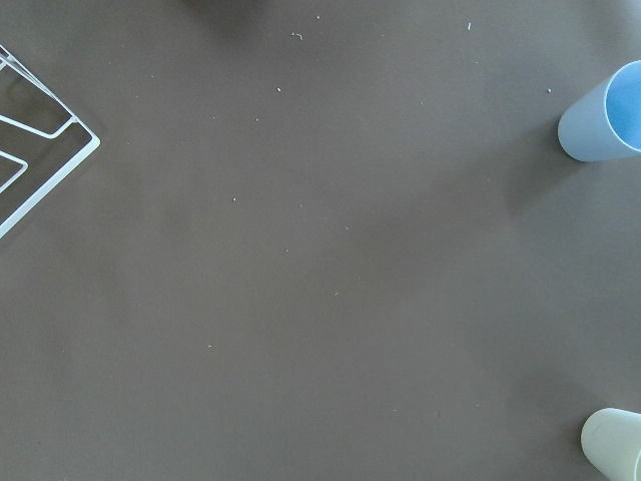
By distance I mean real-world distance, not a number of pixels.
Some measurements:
The straight-line distance between the spot at (167,20) and the spot at (418,191) is 280 mm.
The z-distance from the camera to the spot at (541,371) is 435 mm.
The distance from the camera to the spot at (418,191) is 437 mm.
Straight-line distance, the spot at (166,438) to the spot at (600,372): 403 mm.
The distance from the spot at (115,464) to the spot at (592,79) is 570 mm.
The distance from the camera to the spot at (592,79) is 458 mm.
Judging by eye, the spot at (115,464) is 400 mm from the camera.
